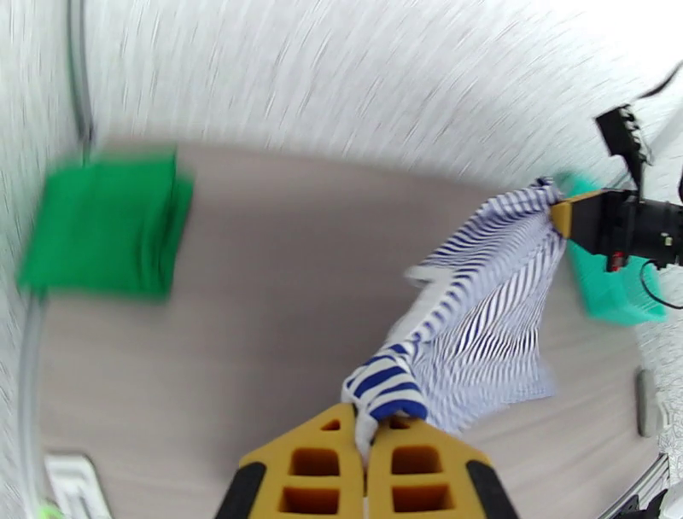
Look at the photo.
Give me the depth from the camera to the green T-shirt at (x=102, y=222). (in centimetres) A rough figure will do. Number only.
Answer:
35
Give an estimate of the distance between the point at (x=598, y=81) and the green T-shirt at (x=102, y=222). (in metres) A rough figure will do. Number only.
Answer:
0.83
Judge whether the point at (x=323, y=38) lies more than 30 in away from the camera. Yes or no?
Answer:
no
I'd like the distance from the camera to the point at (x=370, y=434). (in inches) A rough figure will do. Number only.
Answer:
3
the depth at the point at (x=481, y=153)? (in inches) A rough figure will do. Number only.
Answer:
25
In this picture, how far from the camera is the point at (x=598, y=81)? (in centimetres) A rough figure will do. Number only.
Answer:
49
